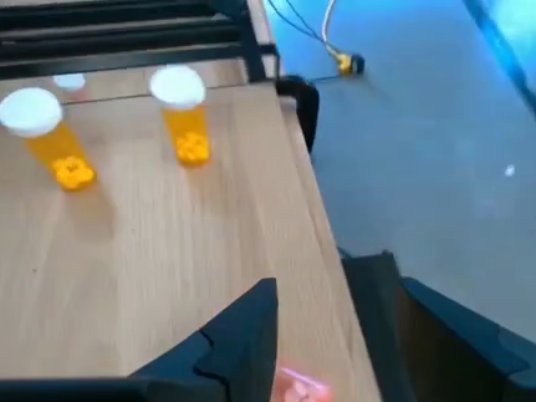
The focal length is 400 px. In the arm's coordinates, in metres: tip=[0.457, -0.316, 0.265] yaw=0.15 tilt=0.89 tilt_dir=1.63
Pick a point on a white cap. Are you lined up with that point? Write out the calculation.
White cap: at (29, 110)
Where the gripper would land if lowered straight down: (299, 369)
Offset right in the image ≈ -0.139 m
Offset up in the image ≈ 0.104 m
Image right, in the arm's axes = (cos(yaw), sin(yaw)) = (cos(0.15), sin(0.15)) = (0.989, 0.149)
Image up, in the arm's axes = (-sin(yaw), cos(yaw)) = (-0.149, 0.989)
Move = offset right × image right + offset up × image up = -0.139 × (0.989, 0.149) + 0.104 × (-0.149, 0.989) = (-0.153, 0.082) m
Target = tip + move = (0.457, -0.316) + (-0.153, 0.082) = (0.304, -0.234) m
Distance to move = √((-0.153)² + 0.082²) = 0.174 m
Lined up (within 0.02 m)? 0.174 ≥ 0.02, so no
